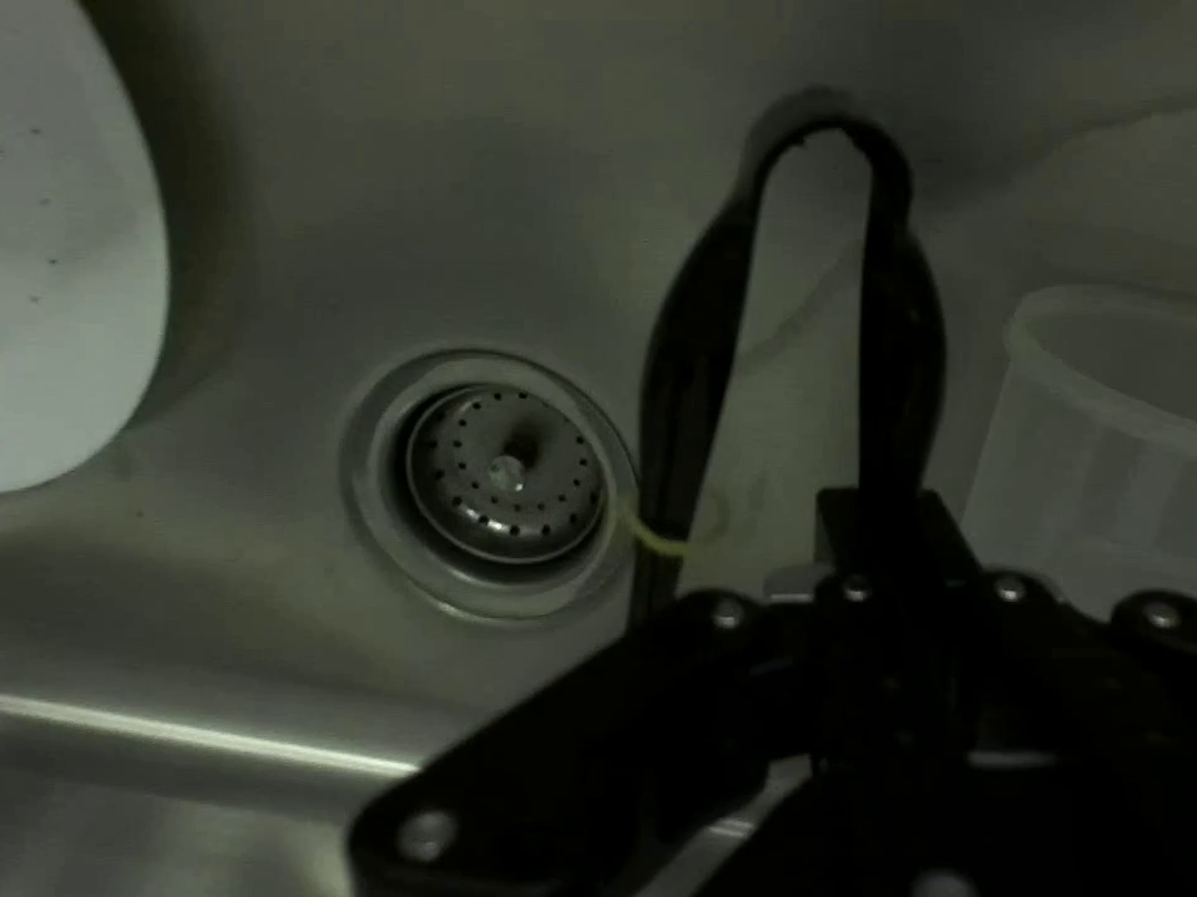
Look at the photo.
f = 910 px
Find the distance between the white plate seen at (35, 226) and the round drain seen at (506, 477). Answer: 168 millimetres
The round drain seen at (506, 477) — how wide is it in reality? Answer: 75 millimetres
